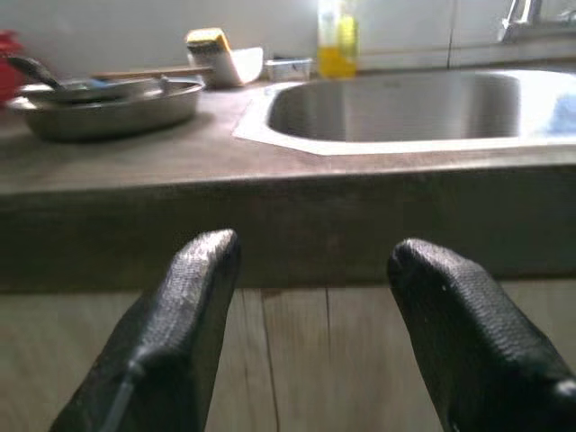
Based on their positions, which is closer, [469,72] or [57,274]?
[57,274]

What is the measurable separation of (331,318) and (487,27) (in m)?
0.668

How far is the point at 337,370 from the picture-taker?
30.9 cm

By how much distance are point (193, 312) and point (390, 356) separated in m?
0.273

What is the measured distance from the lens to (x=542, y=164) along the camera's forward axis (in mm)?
202

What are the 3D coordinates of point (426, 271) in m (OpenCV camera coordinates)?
(0.030, 0.013, 0.083)

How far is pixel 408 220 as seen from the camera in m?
0.219

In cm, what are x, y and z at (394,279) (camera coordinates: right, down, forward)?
(2.9, 1.8, 10.2)

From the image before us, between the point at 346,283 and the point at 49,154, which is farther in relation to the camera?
the point at 49,154

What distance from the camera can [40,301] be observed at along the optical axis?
0.937 feet

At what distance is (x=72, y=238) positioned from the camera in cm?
23.6

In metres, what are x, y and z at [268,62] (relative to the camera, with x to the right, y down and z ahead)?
(-0.041, -0.269, 0.644)

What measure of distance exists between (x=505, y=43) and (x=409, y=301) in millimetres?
775

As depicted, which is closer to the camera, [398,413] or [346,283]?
[346,283]

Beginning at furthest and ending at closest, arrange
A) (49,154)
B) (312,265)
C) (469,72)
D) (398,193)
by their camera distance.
(469,72) > (49,154) > (312,265) > (398,193)

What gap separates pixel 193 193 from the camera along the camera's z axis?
0.719ft

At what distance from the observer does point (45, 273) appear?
250mm

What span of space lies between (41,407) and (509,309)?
442 mm

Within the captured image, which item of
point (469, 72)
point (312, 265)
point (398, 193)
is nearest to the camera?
point (398, 193)

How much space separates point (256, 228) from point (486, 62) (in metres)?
0.684

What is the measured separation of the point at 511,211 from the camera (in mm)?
210

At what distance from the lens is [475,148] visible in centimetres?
23.5

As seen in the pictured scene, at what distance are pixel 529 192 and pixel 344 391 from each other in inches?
8.78
